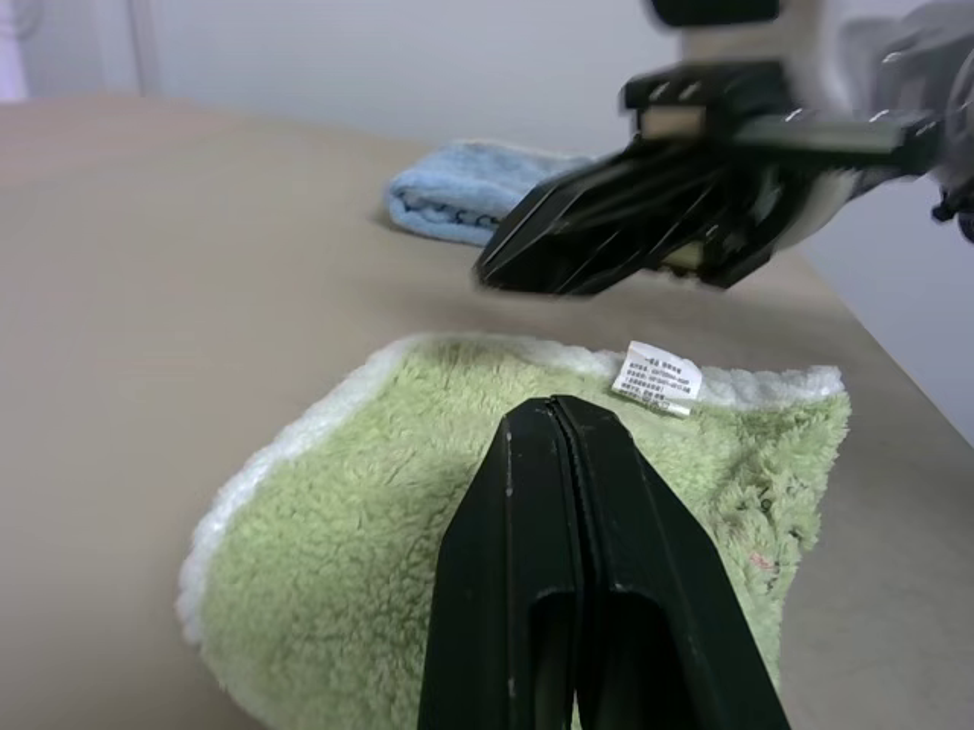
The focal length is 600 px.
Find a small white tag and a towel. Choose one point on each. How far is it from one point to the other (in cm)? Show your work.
Small white tag: at (658, 379), depth ≈ 18.0 cm
Towel: at (306, 581), depth ≈ 11.1 cm
Offset across the image ≈ 9.2 cm
Depth offset = 18.0 − 11.1 = 6.9 cm
Total distance = √(offset across the image² + depth offset²) = √(9.2² + 6.9²) = 11.5 cm
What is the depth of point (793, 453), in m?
0.150
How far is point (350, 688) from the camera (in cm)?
9.9
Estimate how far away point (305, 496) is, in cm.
12.6
